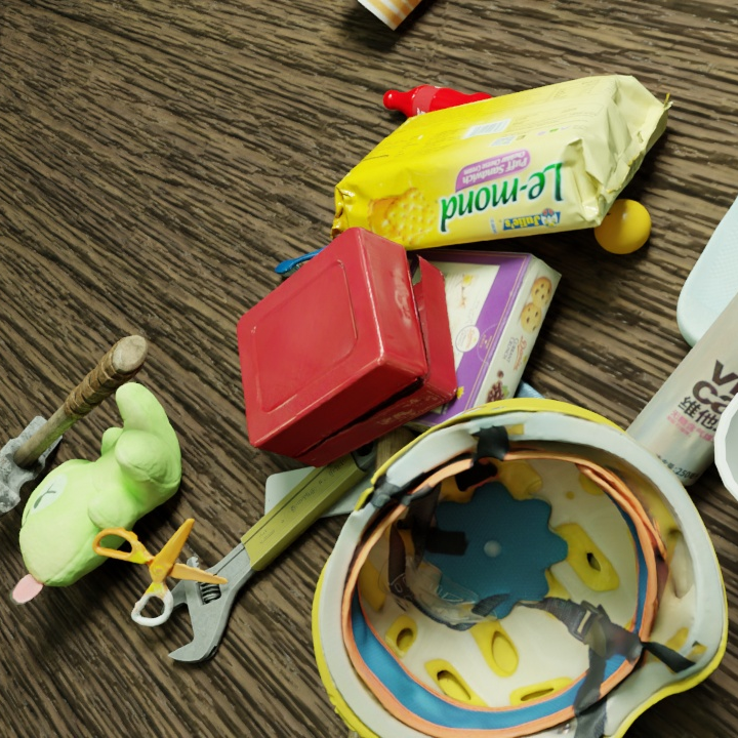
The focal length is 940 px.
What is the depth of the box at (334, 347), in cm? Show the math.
Edges: (347, 229), (346, 455)
Real size across the line of sight ≈ 17.2 cm
Size in pixels = √((347 - 346)² + (455 - 229)²) = 226 px
Depth = focal length · real size / size in pixels = 940 · 17.2 / 226 = 71.5 cm
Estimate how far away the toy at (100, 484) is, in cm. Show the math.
Edges: (167, 416), (13, 598)
Real size across the line of sight ≈ 22.4 cm
Size in pixels = √((167 - 13)² + (598 - 416)²) = 238 px
Depth = focal length · real size / size in pixels = 940 · 22.4 / 238 = 88.5 cm
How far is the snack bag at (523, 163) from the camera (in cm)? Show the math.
Edges: (333, 214), (646, 216)
Real size across the line of sight ≈ 24.1 cm
Size in pixels = √((646 - 333)² + (216 - 214)²) = 313 px
Depth = focal length · real size / size in pixels = 940 · 24.1 / 313 = 72.4 cm
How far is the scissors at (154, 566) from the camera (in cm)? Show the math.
Edges: (105, 528), (159, 625)
Real size across the line of sight ≈ 9.5 cm
Size in pixels = √((159 - 105)² + (625 - 528)²) = 111 px
Depth = focal length · real size / size in pixels = 940 · 9.5 / 111 = 80.5 cm
